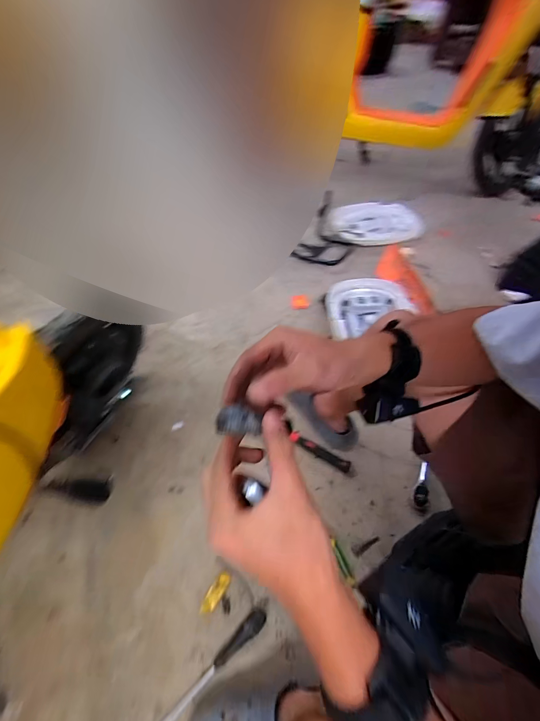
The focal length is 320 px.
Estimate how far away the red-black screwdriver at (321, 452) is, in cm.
78.6
